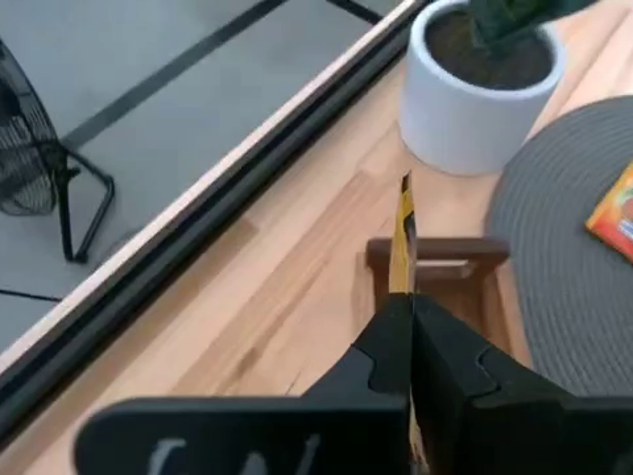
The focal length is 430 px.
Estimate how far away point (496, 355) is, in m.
0.071
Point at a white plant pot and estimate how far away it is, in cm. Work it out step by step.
Location: (466, 120)
Edge pixels: (406, 71), (540, 112)
Size in the image = sqrt((540 - 406)^2 + (112 - 71)^2) = 140 px
Physical size: about 8.6 cm
Distance = focal length * physical size / size in the image = 430 * 8.6 / 140 = 26.4 cm
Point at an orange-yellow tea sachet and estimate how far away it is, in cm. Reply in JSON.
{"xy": [624, 223], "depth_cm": 28.4}
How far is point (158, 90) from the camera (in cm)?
140.5
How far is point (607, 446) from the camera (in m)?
0.035
